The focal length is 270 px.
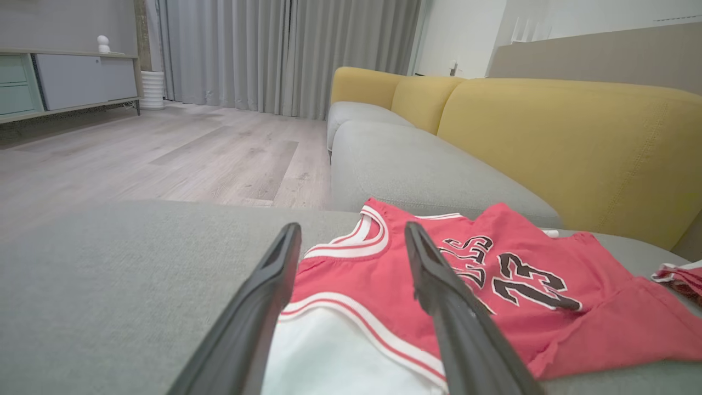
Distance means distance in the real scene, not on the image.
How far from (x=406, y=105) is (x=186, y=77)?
2.733 m

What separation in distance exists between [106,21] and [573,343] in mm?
3511

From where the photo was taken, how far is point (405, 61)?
3.346 metres

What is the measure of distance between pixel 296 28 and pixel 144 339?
145.57 inches

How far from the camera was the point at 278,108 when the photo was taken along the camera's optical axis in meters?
3.462

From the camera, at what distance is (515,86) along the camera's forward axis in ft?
3.374

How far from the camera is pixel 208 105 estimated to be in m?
3.324

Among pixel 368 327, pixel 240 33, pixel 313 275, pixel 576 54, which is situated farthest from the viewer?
pixel 240 33

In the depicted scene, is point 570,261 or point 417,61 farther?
point 417,61

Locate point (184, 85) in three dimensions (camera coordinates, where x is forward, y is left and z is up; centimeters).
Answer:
(318.6, 204.0, 153.1)

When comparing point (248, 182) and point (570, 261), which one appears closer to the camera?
point (570, 261)

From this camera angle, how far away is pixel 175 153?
162.6 centimetres

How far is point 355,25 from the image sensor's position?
3.125 metres

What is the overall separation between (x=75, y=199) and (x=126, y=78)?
1696mm

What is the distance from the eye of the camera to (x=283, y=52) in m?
3.180

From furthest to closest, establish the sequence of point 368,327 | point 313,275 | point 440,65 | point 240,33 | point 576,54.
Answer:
point 240,33
point 440,65
point 576,54
point 313,275
point 368,327

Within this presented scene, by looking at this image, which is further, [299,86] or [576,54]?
[299,86]

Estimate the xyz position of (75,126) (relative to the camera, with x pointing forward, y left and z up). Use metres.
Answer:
(1.812, 1.977, 0.606)

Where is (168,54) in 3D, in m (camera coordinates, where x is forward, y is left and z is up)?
(3.025, 2.152, 1.830)

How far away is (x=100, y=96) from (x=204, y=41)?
1.614 m

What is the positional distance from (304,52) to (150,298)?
361.2 centimetres

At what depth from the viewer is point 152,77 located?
2474 millimetres

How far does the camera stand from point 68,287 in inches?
8.63
